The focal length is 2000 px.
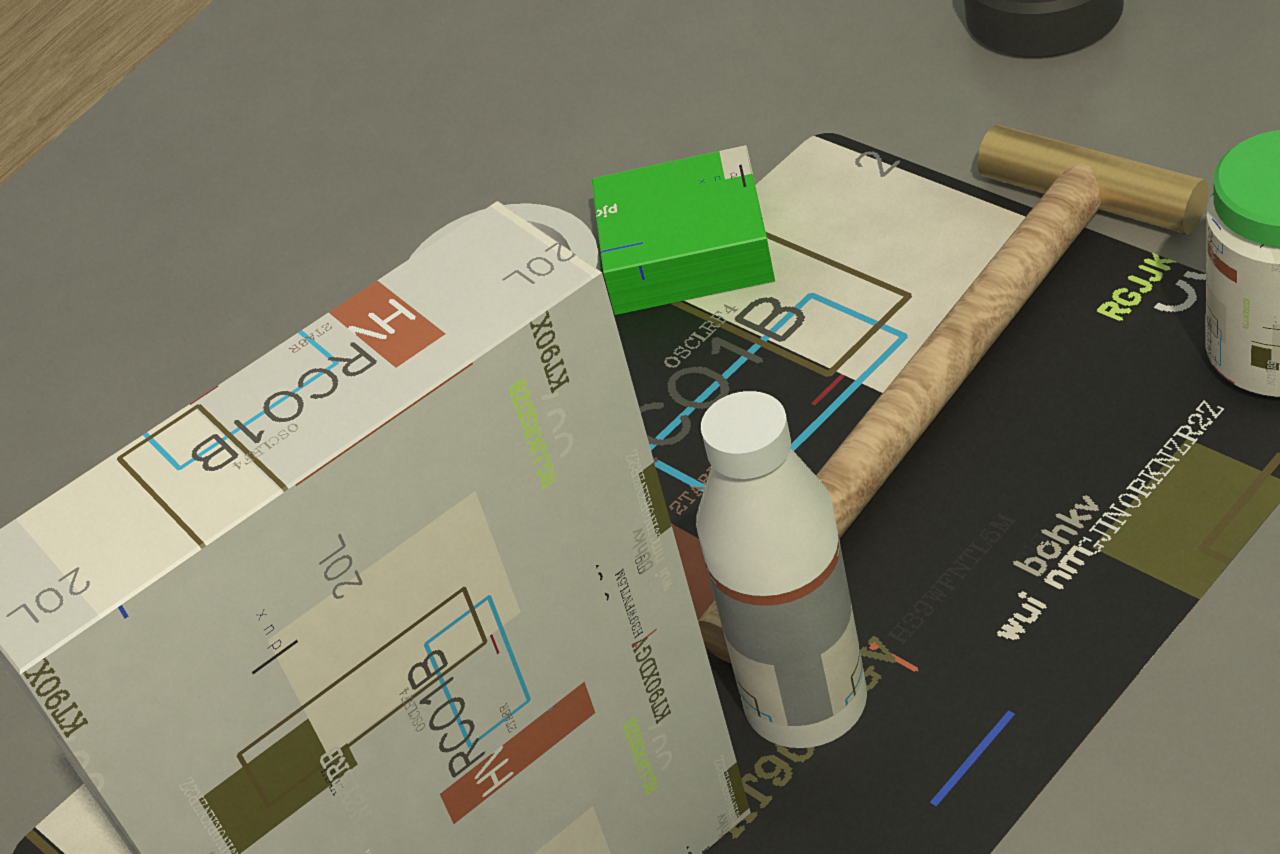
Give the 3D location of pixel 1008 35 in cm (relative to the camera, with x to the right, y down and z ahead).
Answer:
(19.6, -20.8, 106.4)

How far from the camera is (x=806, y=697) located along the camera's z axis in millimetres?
768

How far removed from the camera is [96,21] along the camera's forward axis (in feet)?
9.84

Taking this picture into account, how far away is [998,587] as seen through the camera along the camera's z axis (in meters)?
0.83

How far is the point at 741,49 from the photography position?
3.705 ft

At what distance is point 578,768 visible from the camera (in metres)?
0.69

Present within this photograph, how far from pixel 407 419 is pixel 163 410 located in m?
0.49

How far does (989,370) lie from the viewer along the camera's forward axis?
916 mm

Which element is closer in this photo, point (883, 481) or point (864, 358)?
point (883, 481)

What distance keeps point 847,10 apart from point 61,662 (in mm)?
736

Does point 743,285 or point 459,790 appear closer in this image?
point 459,790

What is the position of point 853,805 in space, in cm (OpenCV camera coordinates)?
(8.2, 14.6, 76.9)

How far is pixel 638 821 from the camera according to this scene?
0.73m

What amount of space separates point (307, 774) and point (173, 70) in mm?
732

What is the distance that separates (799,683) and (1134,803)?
13.2 centimetres

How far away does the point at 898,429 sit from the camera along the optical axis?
871 millimetres

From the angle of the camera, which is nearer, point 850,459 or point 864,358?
point 850,459

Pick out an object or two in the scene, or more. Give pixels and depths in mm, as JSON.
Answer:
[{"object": "bottle", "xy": [778, 577], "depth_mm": 718}, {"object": "hammer", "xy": [994, 299], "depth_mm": 914}]
